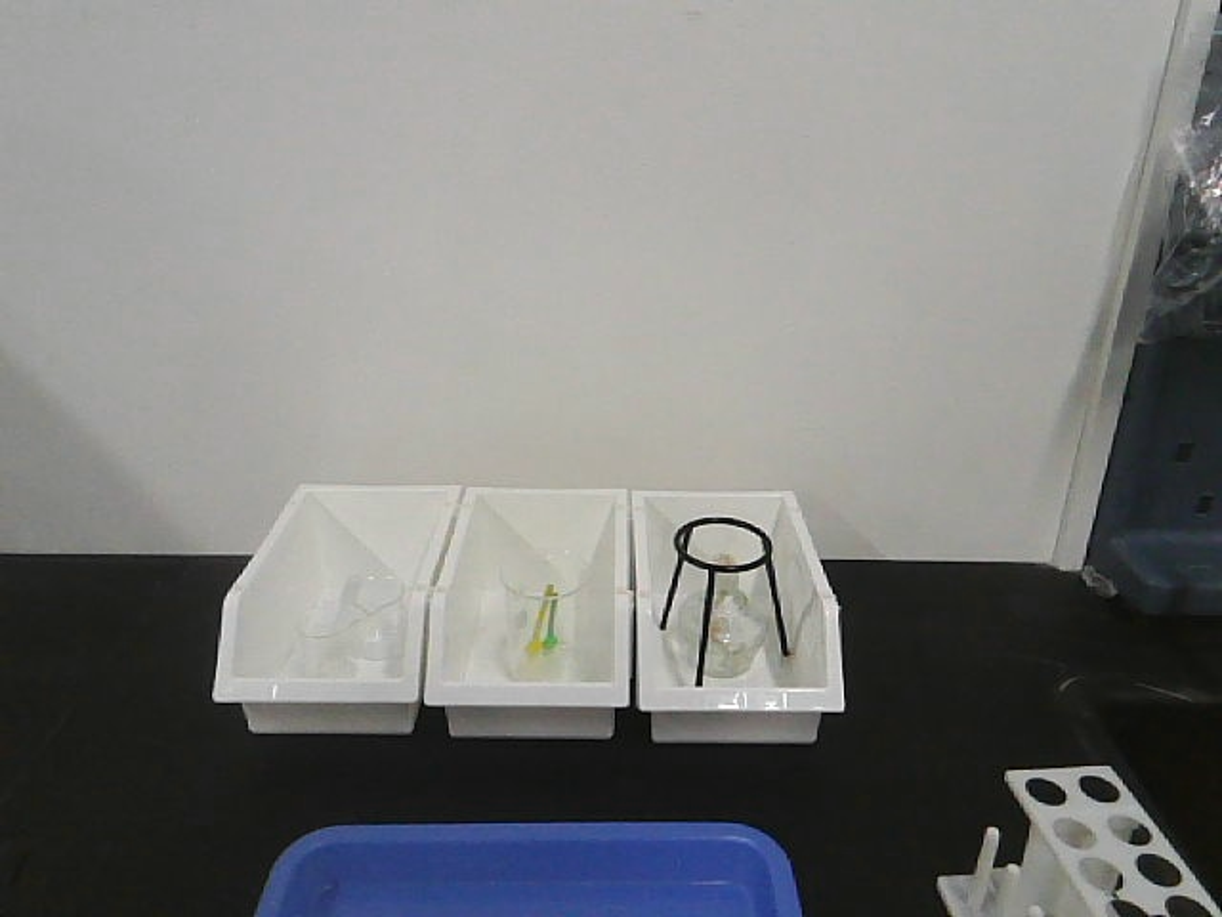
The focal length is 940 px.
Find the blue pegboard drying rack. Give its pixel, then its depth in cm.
(1156, 547), 92.2 cm
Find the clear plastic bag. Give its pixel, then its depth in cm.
(1173, 310), 78.1 cm
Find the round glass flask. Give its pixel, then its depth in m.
(737, 600), 0.814 m
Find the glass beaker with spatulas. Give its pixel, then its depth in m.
(543, 625), 0.816 m
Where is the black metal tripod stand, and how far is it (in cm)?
(737, 520), 88.3 cm
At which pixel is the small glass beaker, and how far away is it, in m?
(337, 619), 0.877 m
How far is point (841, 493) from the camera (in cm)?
95.2
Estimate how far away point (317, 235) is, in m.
0.863
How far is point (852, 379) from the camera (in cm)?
90.3
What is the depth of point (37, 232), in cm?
85.6
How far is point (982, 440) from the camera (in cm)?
94.0
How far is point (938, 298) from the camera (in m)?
0.879
